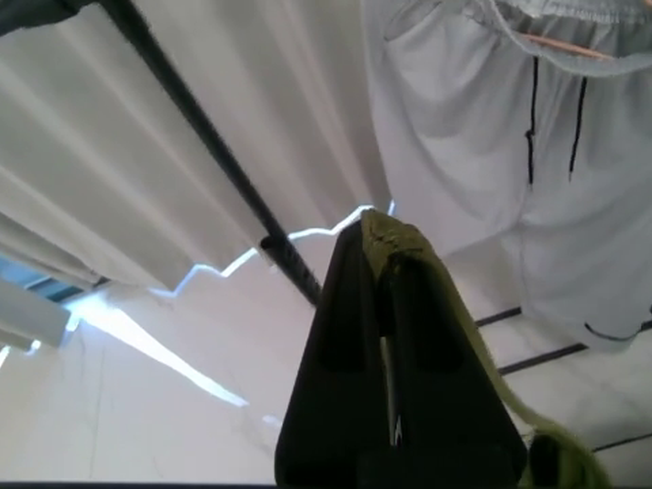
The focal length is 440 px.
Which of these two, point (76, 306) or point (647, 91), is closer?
point (647, 91)

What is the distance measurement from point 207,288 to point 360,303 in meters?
1.57

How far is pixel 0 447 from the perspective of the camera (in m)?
1.49

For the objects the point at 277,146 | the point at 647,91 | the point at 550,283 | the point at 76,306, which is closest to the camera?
the point at 647,91

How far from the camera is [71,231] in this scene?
135.7 centimetres

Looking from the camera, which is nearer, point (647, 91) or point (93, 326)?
point (647, 91)

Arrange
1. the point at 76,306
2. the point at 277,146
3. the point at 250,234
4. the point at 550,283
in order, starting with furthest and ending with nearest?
the point at 76,306 > the point at 250,234 > the point at 277,146 > the point at 550,283

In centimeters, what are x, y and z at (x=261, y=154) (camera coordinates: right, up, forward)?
(-18.6, 26.1, 128.7)

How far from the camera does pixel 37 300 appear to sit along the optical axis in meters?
1.60

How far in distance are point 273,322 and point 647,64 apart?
122.3cm

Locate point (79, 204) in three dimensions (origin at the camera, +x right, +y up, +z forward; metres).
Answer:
(-0.698, 0.114, 1.260)

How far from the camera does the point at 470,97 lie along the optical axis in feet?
1.83

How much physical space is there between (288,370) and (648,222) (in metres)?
1.03

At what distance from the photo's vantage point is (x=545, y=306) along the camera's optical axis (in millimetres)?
878

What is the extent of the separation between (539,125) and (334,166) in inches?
35.84

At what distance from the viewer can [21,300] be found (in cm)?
154.4

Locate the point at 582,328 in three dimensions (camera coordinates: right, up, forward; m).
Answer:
(0.502, -0.164, 0.851)

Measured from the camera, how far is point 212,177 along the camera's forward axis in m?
1.28

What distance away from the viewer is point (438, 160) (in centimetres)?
70.4

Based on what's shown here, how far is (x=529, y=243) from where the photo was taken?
749mm

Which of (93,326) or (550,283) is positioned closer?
(550,283)

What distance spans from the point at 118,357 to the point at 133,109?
2.922 feet

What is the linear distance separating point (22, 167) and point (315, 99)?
769mm
